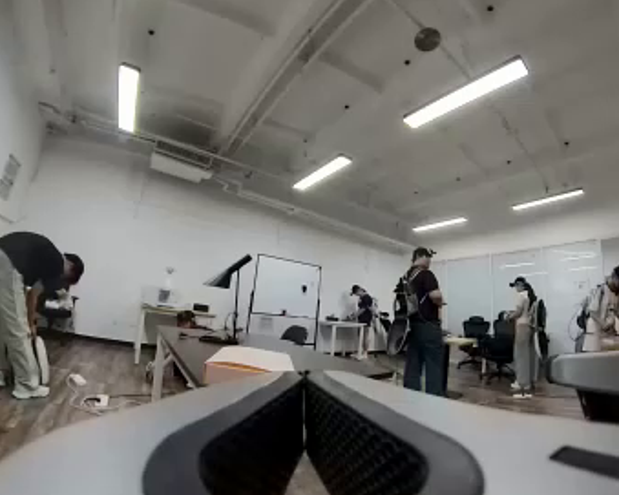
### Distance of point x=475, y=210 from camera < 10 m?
Yep.

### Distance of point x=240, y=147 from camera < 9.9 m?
Yep.

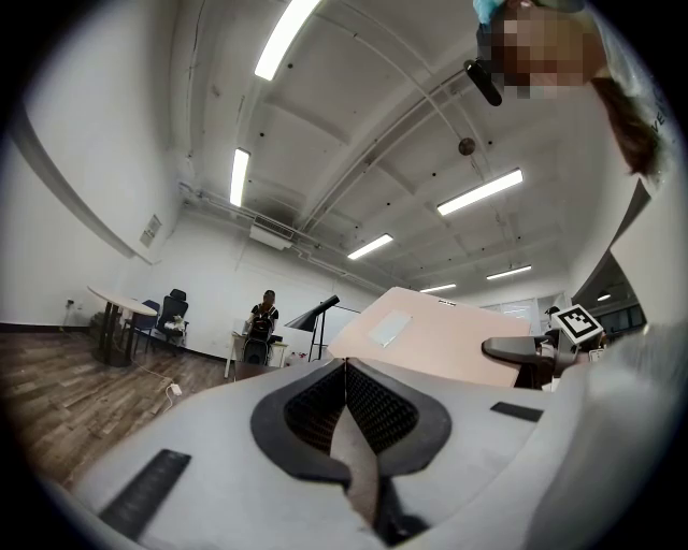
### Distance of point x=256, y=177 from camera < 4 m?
Yep.

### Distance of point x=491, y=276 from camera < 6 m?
Yep.

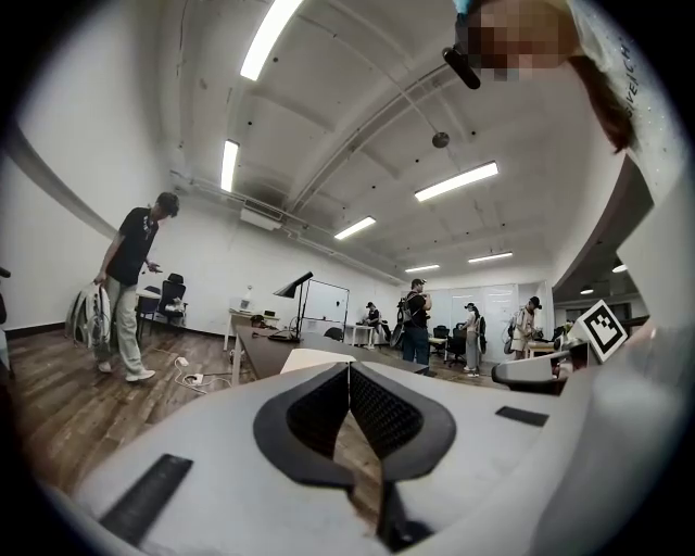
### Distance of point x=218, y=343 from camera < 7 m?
Yep.

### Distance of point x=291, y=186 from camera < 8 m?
Yep.

